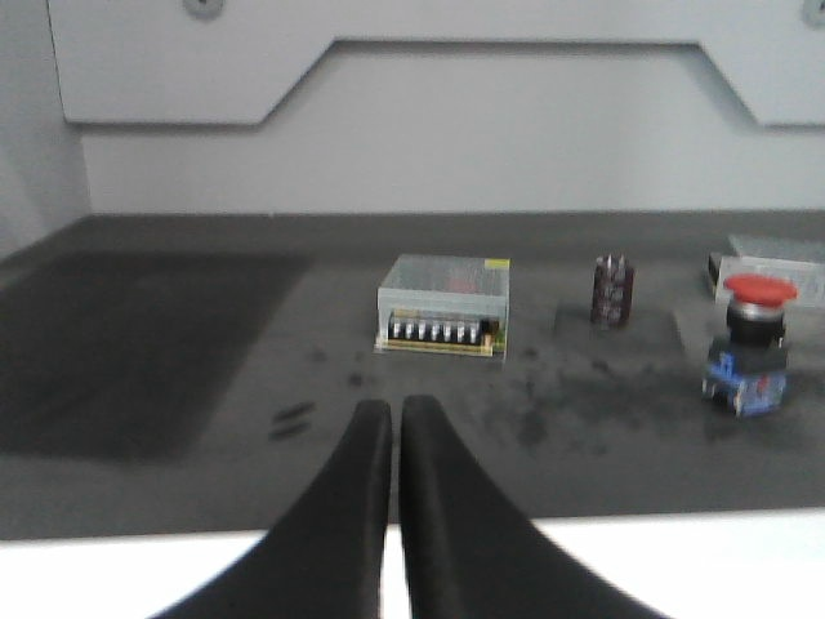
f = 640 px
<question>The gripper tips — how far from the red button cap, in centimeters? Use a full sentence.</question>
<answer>From the fingertips, the distance to the red button cap comes to 33.2 cm.</answer>
